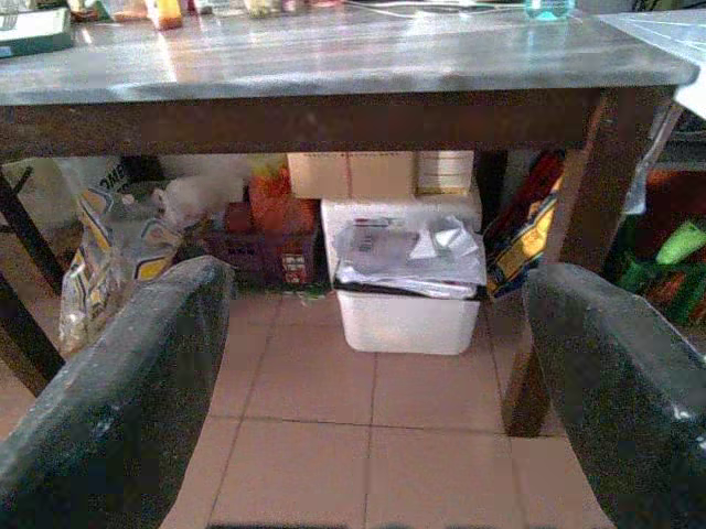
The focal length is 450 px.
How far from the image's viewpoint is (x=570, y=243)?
1.895 ft

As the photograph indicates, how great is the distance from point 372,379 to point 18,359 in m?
0.726

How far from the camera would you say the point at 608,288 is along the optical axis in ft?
0.267

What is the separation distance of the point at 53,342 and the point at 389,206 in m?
0.939

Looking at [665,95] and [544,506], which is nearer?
[665,95]

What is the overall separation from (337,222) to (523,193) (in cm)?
52.0

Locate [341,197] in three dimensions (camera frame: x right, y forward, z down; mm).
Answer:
(-34, 1074, -152)

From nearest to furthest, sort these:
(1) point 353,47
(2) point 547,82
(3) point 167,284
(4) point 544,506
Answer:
(3) point 167,284 < (2) point 547,82 < (1) point 353,47 < (4) point 544,506

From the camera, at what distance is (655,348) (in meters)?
0.066

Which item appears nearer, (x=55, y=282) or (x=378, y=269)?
(x=378, y=269)

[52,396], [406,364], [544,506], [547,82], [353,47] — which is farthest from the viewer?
[406,364]

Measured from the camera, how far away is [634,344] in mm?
67

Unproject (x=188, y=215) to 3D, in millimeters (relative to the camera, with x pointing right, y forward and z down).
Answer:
(-438, 1166, -119)

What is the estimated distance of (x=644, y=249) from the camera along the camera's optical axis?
3.224ft

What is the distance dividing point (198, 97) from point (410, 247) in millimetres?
571

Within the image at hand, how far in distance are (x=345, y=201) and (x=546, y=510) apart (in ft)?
2.427

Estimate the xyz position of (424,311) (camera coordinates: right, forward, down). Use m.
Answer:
(0.144, 0.938, 0.106)

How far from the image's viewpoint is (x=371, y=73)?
1.474 ft

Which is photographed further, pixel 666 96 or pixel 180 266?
pixel 666 96

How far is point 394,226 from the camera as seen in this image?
3.327 feet

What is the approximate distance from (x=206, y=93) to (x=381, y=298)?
565 mm

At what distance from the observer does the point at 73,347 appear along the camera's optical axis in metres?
1.112

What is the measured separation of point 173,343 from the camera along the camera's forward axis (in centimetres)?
7.0
